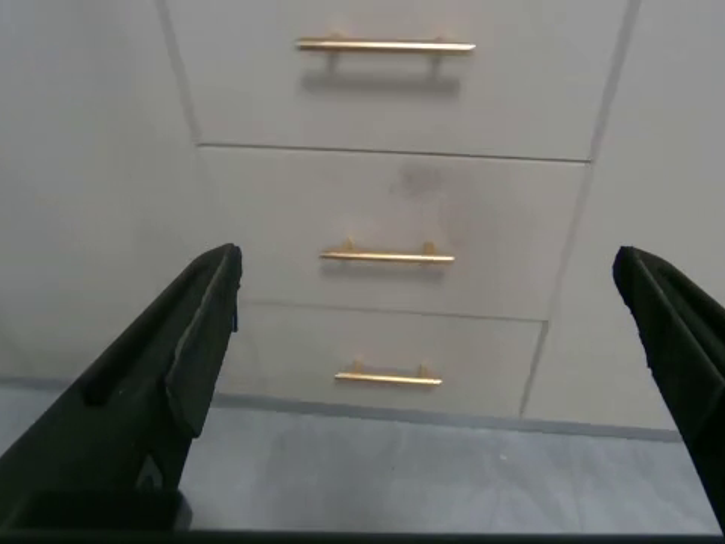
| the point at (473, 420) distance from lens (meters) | 0.828 |
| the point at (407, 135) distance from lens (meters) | 0.498 |
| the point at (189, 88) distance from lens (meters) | 0.486 |
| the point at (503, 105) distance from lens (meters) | 0.466 |
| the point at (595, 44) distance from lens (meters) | 0.419 |
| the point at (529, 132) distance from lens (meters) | 0.481 |
